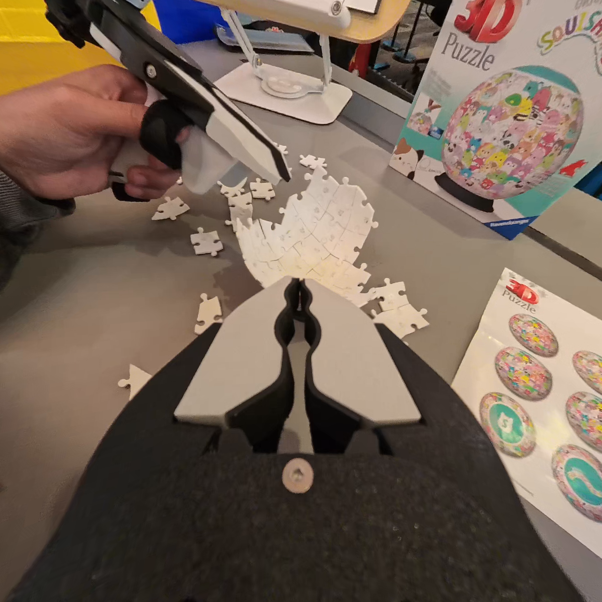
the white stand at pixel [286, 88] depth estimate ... 44.9 cm.
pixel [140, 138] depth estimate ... 16.5 cm.
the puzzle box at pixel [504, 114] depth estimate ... 25.3 cm.
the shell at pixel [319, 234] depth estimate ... 24.1 cm.
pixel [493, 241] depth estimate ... 30.8 cm.
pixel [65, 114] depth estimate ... 15.9 cm.
